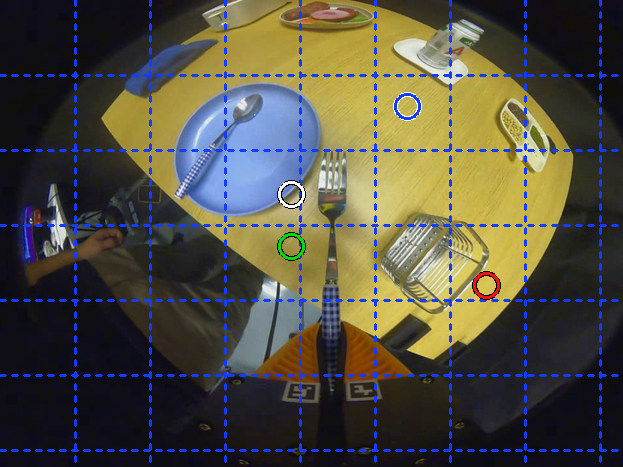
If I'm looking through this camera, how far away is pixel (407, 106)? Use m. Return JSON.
{"value_m": 0.237}

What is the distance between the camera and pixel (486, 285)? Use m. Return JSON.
{"value_m": 0.291}

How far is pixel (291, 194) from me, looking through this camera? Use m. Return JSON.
{"value_m": 0.273}

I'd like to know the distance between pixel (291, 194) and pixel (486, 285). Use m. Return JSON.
{"value_m": 0.393}

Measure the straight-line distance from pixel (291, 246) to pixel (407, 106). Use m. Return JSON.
{"value_m": 0.295}

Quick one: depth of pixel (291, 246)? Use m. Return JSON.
{"value_m": 0.291}

